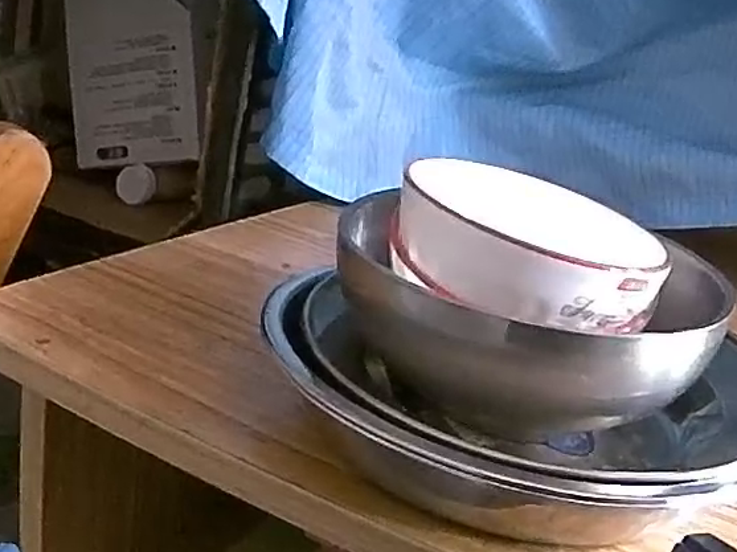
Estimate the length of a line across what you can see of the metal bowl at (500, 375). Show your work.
Real span ≈ 10.8 cm
Edge pixels: (346, 295), (709, 362)
Span in the image = √((709 - 346)² + (362 - 295)²) = 369 px
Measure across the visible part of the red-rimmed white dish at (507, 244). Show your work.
Real span ≈ 8.1 cm
Edge pixels: (400, 207), (658, 293)
Span in the image = √((658 - 400)² + (293 - 207)²) = 272 px
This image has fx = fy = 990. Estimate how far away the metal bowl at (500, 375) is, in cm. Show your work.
Distance = focal length · real span / span in the image = 990 · 10.8 / 369 = 29.0 cm
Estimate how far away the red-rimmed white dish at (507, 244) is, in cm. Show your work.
Distance = focal length · real span / span in the image = 990 · 8.1 / 272 = 29.5 cm
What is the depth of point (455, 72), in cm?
59.2
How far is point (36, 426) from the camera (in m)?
0.34
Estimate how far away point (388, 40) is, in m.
0.57
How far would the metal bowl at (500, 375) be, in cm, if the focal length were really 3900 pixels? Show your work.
Distance = focal length · real span / span in the image = 3900 · 10.8 / 369 = 114.1 cm
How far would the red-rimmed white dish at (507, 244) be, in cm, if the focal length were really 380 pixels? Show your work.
Distance = focal length · real span / span in the image = 380 · 8.1 / 272 = 11.3 cm
